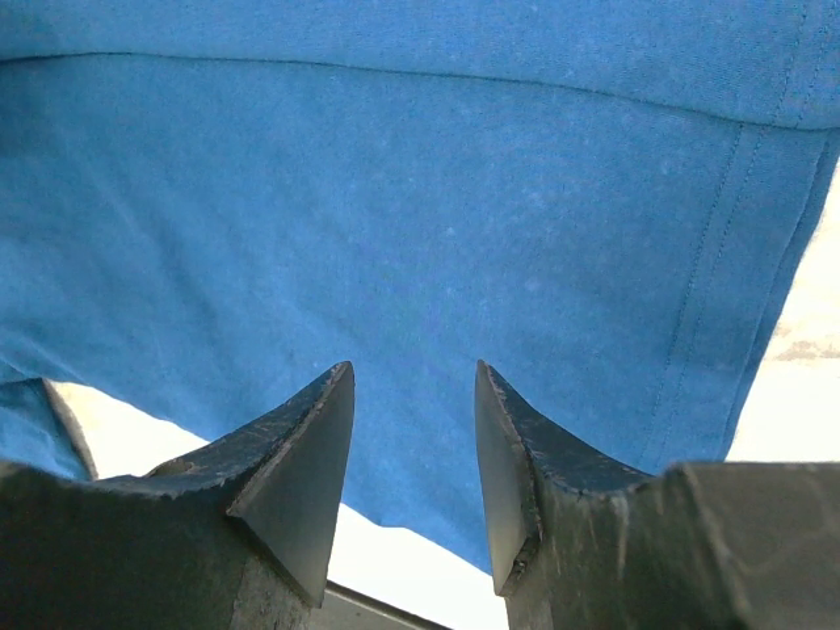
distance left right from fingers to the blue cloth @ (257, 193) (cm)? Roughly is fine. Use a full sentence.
The horizontal offset in the image from the tool tip to the blue cloth is 8 cm left.
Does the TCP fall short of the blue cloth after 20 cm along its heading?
no
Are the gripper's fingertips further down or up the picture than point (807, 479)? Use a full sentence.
The gripper's fingertips are further up in the picture.
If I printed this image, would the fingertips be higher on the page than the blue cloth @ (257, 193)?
No.
